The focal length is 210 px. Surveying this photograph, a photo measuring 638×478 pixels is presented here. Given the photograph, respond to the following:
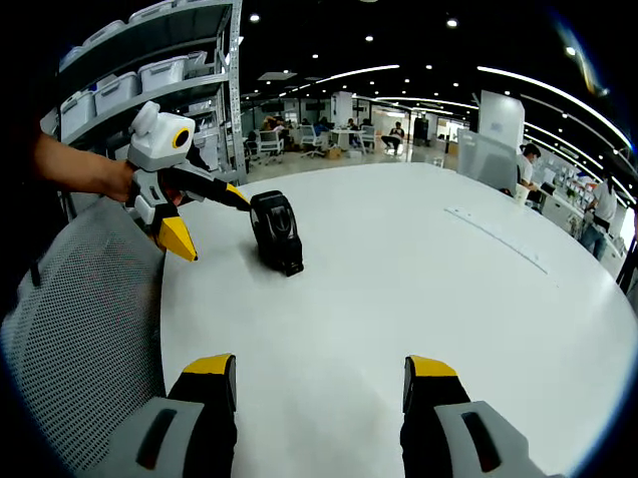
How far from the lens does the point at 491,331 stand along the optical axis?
16.3 centimetres

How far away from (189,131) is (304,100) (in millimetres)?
6036

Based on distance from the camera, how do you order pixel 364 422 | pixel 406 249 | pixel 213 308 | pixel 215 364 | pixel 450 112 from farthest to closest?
1. pixel 450 112
2. pixel 406 249
3. pixel 213 308
4. pixel 364 422
5. pixel 215 364

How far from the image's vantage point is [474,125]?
3320 millimetres

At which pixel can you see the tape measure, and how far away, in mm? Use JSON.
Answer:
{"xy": [277, 230], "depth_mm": 250}

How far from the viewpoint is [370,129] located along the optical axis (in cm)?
464.1

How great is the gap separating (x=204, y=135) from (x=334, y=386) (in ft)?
3.931

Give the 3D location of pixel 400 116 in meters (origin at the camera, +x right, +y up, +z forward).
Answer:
(2.260, 3.478, 4.936)

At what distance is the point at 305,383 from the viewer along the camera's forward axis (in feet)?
0.459

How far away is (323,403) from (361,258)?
0.192m

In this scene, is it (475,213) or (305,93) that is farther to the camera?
(305,93)

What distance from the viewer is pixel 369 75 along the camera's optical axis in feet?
13.064

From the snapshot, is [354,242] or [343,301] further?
[354,242]

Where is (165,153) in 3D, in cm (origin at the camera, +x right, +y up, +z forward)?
(-17.4, 10.0, 18.0)

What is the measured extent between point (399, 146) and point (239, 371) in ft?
18.332

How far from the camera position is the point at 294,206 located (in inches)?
16.79

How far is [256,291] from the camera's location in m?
0.229

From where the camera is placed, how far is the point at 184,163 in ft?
0.777

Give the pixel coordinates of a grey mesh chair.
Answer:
(77, 319)
